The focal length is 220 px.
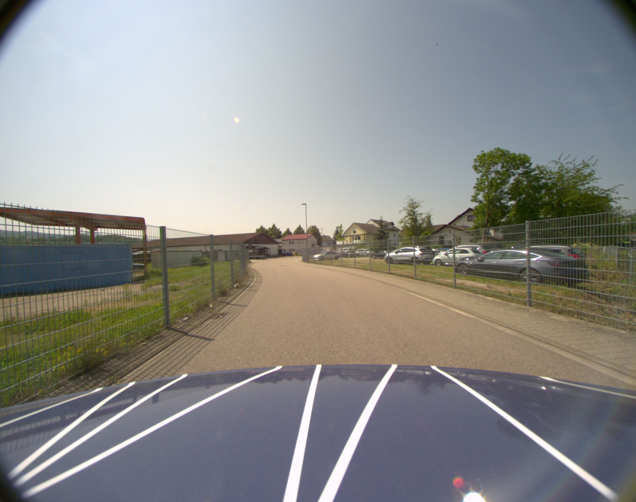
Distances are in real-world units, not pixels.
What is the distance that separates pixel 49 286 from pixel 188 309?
13.1 metres

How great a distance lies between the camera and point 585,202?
28.1 metres

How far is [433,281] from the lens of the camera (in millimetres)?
10819

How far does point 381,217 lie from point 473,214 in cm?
2199

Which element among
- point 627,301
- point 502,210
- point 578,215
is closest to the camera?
point 627,301

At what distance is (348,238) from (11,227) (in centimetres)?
6798

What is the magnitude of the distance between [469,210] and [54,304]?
62.9 metres

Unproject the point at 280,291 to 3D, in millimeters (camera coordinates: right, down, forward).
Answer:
(-1626, 1572, 9323)

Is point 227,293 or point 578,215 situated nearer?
point 227,293

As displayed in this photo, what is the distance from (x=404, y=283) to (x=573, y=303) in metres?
5.06

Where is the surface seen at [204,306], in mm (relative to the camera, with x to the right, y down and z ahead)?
(-3206, 1470, 6256)

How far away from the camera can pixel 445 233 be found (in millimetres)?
46481

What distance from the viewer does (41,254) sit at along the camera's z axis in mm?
12242

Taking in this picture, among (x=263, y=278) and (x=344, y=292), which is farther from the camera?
(x=263, y=278)

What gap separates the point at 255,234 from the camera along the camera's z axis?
58.6 meters

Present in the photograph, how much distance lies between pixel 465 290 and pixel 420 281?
1957mm

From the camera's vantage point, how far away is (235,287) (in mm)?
9671

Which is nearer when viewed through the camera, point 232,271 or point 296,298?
point 296,298

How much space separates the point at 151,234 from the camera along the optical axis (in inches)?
167

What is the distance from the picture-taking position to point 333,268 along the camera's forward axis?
65.4ft

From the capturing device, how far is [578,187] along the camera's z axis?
102 ft

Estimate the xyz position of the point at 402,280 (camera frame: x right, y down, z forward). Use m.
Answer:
(4.10, 1.33, 11.04)

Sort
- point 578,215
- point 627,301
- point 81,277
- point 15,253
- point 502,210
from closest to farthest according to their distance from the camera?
point 81,277, point 627,301, point 15,253, point 578,215, point 502,210
